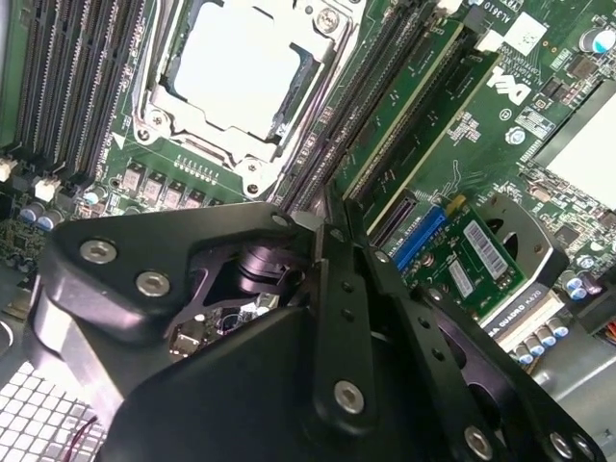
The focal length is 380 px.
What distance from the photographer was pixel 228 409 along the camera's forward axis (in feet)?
0.197

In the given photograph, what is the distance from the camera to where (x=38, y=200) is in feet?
0.646

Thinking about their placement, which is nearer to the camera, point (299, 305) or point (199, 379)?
point (199, 379)

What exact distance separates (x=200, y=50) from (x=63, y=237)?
10.7 centimetres

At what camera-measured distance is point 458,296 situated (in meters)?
0.150

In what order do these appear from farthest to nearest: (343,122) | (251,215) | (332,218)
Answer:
(343,122)
(332,218)
(251,215)

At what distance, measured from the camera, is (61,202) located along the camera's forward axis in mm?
176

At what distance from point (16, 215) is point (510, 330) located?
0.280 meters

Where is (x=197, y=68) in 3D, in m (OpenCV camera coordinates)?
(-0.044, -0.065, 0.154)

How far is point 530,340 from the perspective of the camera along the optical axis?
0.762 feet

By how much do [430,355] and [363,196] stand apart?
10.8 cm

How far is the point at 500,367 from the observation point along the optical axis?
9.9cm

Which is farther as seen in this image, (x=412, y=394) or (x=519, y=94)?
(x=519, y=94)

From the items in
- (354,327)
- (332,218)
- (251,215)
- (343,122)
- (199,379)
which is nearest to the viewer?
(199,379)

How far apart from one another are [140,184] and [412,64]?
137 mm

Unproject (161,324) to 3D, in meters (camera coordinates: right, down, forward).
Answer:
(-0.026, 0.018, 0.069)

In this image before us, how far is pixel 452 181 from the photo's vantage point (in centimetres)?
18.4

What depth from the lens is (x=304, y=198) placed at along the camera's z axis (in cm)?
19.0

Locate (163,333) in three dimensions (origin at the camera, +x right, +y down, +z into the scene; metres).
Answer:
(-0.027, 0.020, 0.070)

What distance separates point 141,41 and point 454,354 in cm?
16.4

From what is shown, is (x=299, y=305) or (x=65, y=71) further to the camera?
(x=65, y=71)

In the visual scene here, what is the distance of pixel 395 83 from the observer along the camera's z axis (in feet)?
0.515

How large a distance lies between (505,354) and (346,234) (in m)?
0.060
